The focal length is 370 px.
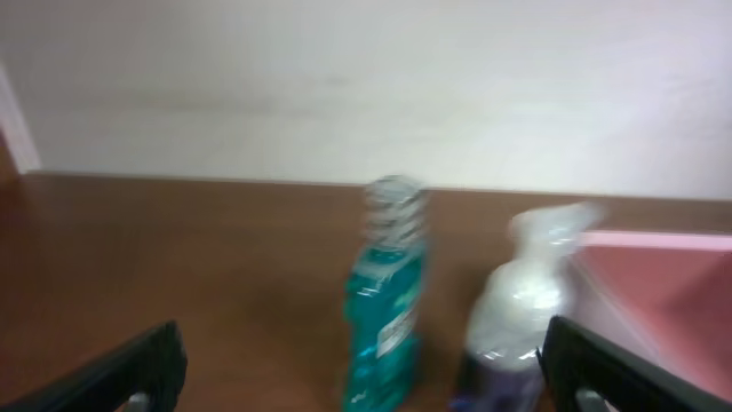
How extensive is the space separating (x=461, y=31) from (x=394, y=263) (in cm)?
44.5

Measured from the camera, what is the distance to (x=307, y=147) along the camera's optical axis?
613 mm

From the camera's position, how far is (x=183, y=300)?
36.7 centimetres

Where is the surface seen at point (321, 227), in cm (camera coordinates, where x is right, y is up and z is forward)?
(-6.1, -2.8, 50.7)

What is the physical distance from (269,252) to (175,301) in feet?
0.380

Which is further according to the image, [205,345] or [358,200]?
[358,200]

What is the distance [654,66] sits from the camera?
1.814 ft

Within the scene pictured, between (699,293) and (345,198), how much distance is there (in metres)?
0.443

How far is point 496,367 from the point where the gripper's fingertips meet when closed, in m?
0.143

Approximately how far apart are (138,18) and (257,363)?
50.9cm

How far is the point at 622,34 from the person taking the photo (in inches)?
20.93

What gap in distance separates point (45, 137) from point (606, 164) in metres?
0.939

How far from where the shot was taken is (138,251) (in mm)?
438

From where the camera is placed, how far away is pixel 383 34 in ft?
1.747

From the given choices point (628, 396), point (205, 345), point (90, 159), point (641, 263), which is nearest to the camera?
point (628, 396)

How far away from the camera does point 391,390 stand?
26.0cm

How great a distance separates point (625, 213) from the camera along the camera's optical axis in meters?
0.590

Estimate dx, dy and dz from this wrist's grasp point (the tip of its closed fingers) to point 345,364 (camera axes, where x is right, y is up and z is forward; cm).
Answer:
(-1.7, -9.7, 21.3)

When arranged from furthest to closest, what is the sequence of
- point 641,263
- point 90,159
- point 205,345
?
point 90,159 > point 641,263 > point 205,345

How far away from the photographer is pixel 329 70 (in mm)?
555

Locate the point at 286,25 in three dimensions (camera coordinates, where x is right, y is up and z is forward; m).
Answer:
(-0.115, 0.258, 0.527)

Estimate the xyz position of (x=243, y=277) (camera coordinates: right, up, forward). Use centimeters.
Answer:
(-13.5, -7.7, 40.3)

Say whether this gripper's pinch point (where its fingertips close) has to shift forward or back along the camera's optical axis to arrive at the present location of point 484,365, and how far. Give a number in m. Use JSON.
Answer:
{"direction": "forward", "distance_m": 0.114}

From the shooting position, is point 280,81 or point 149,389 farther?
point 280,81

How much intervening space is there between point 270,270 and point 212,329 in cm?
9.5

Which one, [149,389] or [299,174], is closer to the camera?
[149,389]

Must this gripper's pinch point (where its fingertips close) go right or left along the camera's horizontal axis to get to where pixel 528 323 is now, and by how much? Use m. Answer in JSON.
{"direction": "right", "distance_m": 0.087}
